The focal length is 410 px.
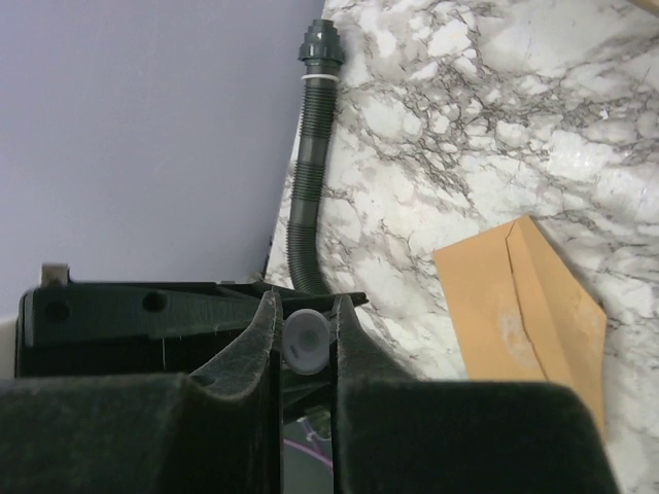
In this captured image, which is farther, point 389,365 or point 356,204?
point 356,204

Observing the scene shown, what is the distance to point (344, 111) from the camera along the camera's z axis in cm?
61.3

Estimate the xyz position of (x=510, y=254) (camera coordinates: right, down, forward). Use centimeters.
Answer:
(18.5, 0.5, 42.0)

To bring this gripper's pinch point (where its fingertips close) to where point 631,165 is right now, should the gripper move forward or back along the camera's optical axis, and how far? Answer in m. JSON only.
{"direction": "forward", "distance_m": 0.190}

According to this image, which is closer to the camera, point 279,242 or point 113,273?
point 113,273

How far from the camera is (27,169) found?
54.4 cm

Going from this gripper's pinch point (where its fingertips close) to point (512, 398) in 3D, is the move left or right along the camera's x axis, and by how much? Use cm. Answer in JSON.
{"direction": "right", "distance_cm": 2.0}

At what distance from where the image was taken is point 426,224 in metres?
0.501

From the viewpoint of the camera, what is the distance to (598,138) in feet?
1.173

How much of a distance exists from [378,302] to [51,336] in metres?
0.460

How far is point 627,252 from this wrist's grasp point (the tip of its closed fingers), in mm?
324

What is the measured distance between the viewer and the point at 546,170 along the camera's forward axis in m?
0.392

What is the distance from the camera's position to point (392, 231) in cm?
54.5

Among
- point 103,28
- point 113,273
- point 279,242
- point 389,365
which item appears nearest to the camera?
point 389,365

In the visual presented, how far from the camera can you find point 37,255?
0.593 meters

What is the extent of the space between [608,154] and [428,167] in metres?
0.193

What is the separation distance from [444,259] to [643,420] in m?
0.235

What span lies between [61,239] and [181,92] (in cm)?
28.9

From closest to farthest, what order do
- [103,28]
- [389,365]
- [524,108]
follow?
1. [389,365]
2. [524,108]
3. [103,28]

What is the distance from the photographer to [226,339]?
15.7cm

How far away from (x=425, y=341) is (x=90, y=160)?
0.537 meters

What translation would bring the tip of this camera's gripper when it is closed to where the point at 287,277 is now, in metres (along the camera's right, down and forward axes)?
(-0.076, 0.031, 0.590)

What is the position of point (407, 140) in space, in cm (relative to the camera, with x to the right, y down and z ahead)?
(9.7, -14.2, 52.3)

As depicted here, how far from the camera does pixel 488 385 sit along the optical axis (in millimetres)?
34

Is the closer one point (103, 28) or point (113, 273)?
point (103, 28)

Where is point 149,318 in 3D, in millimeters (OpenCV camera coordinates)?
(-69, 26, 151)

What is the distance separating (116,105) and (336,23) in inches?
13.83
